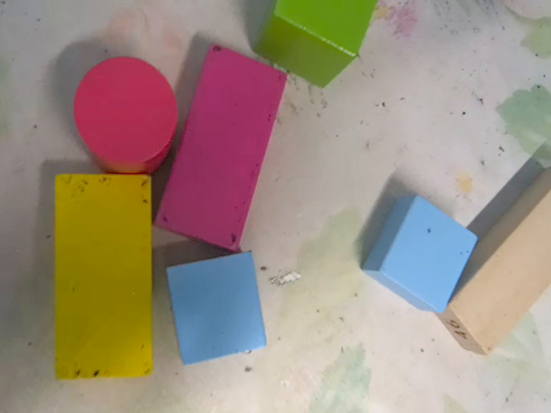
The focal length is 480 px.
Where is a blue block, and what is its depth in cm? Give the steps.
Location: (421, 250)
Endpoints: (400, 295), (442, 211)
Size in pixels = sqrt((442 - 400)^2 + (295 - 211)^2) = 94 px
Actual size: about 3.2 cm
Depth = focal length * actual size / size in pixels = 480 * 3.2 / 94 = 16.3 cm
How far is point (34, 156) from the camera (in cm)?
15.8
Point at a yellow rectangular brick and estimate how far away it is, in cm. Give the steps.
Location: (101, 202)
Endpoints: (55, 277), (151, 276)
Size in pixels = sqrt((151 - 55)^2 + (277 - 276)^2) = 96 px
Actual size: about 2.8 cm
Depth = focal length * actual size / size in pixels = 480 * 2.8 / 96 = 14.0 cm
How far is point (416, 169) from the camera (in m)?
0.184
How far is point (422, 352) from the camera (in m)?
0.182
